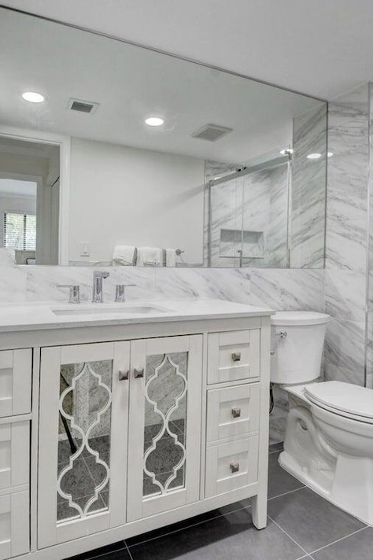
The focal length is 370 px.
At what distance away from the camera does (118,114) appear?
5.99 ft

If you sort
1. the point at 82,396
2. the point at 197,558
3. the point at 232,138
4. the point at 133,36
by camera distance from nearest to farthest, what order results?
the point at 82,396 < the point at 197,558 < the point at 133,36 < the point at 232,138

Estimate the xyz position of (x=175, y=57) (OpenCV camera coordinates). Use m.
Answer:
(-0.06, -1.18, 1.90)

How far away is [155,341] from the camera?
1.30m

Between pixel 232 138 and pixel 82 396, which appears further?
pixel 232 138

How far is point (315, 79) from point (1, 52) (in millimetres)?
1711

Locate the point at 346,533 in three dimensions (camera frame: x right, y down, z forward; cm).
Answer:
(65, 104, 163)

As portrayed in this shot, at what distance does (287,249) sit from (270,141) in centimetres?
71

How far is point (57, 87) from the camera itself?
1.64m

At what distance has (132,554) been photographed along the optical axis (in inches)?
55.7

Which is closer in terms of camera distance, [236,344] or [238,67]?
[236,344]

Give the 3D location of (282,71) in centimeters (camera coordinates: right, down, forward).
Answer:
(55, -120, 210)

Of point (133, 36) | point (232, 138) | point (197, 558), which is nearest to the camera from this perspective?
point (197, 558)

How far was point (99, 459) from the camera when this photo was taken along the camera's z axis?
1.23m

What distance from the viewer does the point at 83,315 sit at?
4.13 ft

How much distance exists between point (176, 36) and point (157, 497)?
2001mm

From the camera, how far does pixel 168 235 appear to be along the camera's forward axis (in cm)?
196

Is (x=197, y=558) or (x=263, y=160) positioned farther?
(x=263, y=160)

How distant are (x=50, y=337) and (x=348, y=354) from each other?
1.90 metres

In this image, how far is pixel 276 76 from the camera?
7.06 ft

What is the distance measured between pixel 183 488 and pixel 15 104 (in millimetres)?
1733

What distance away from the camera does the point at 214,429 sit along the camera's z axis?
56.8 inches

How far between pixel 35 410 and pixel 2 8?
1653 millimetres
